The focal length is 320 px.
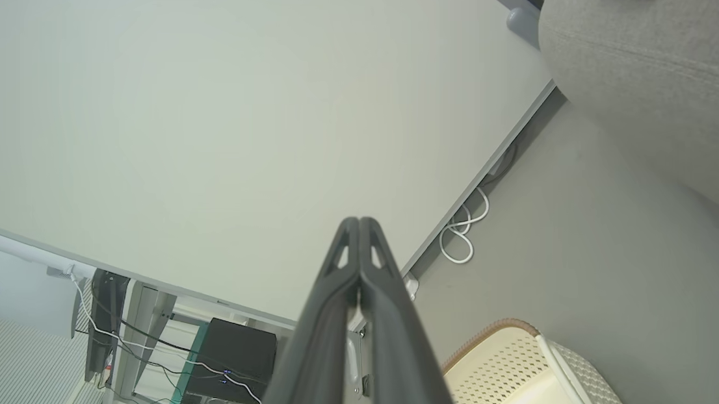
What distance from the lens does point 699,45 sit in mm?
173

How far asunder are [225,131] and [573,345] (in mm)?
748

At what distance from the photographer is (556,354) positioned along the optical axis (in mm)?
359

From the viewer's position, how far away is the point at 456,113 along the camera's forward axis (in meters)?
0.68

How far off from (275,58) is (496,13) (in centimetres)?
42.1

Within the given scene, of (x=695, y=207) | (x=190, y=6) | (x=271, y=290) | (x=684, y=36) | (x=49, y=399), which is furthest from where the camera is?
(x=49, y=399)

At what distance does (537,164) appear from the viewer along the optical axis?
0.71m

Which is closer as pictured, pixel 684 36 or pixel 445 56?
pixel 684 36

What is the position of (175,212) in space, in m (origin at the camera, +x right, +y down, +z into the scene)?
(-0.440, 0.024, 0.755)

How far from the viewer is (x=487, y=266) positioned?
72.8 centimetres

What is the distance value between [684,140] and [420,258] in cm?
80.4

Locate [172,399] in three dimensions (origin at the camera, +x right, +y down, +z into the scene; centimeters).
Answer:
(-94.5, 99.7, 154.5)

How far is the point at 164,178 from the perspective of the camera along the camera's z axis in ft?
2.33

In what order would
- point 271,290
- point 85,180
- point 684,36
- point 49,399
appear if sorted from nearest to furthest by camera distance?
point 684,36
point 85,180
point 271,290
point 49,399

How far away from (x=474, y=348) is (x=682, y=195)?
376 mm

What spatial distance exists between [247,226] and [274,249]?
9.5 cm

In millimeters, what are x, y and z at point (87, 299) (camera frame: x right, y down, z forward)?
(-845, 303, 954)

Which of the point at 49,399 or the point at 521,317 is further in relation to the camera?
the point at 49,399

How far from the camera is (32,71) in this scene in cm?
57.7

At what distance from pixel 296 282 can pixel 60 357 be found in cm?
231.5

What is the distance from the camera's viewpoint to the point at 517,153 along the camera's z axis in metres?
0.78

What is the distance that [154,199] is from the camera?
735 millimetres

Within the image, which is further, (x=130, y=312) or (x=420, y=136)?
(x=130, y=312)
